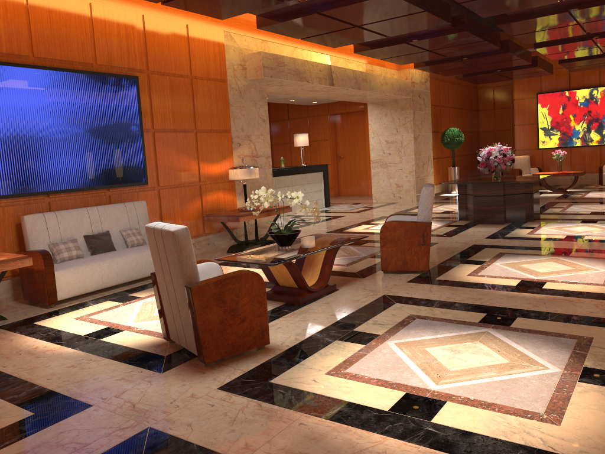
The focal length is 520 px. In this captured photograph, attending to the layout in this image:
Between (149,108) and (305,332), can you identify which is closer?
(305,332)

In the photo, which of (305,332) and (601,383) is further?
(305,332)

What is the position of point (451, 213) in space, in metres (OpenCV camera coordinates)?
(3.12, 0.15, 10.99)

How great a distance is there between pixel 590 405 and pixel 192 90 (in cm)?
667

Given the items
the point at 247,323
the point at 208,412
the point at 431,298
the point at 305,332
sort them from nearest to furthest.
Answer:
the point at 208,412 < the point at 247,323 < the point at 305,332 < the point at 431,298

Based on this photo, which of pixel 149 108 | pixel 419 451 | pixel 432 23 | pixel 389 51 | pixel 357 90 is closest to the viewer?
pixel 419 451

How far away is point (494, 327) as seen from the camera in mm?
3924

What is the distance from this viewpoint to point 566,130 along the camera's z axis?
15.9 metres

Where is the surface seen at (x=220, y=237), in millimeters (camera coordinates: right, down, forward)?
(-1316, 513, 8421)

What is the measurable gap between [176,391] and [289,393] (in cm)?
70

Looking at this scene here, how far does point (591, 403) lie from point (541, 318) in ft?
4.63

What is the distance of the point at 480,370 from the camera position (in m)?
3.19

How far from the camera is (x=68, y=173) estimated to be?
6193 millimetres

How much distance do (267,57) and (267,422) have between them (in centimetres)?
710

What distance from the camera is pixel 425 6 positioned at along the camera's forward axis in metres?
7.30

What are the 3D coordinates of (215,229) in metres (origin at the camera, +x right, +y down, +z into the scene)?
(-1.37, 0.37, 8.26)

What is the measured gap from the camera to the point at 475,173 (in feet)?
63.3

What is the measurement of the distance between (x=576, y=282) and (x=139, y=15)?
6.20 m

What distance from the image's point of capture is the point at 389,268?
5.82 meters

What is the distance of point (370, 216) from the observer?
1128 centimetres

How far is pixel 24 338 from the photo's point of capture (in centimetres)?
441

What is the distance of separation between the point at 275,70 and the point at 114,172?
3552mm

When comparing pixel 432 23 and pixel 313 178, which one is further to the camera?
pixel 313 178
